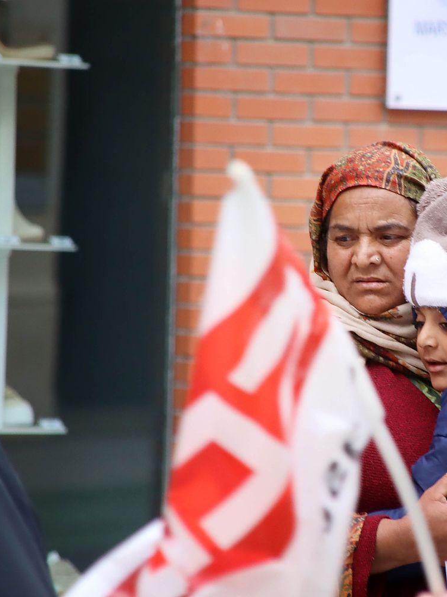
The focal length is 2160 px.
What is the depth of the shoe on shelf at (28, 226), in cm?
804.7
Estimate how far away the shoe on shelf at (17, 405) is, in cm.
806.2
